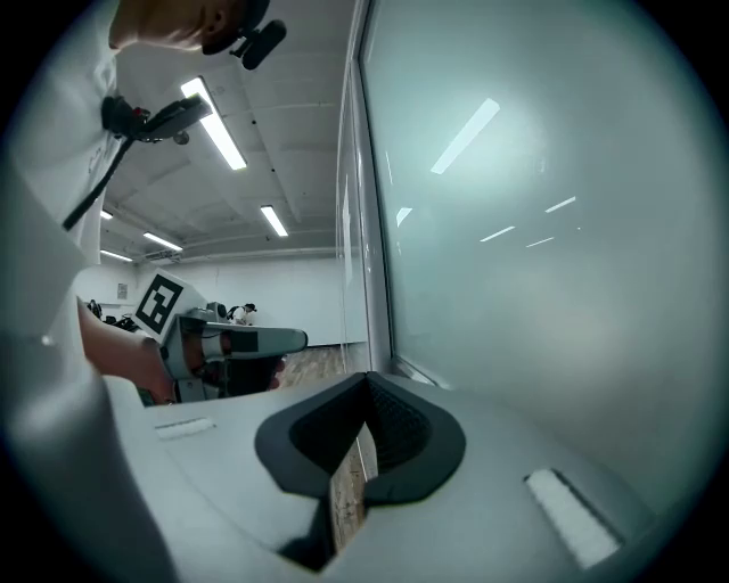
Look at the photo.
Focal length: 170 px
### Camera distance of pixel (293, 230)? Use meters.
About 4.432m.

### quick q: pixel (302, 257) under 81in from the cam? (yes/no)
No.

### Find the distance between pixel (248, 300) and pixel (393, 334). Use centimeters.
About 493.4cm.

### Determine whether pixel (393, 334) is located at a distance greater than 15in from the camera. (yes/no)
No.

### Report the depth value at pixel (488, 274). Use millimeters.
About 114mm.

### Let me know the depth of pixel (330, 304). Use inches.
About 175.0in.

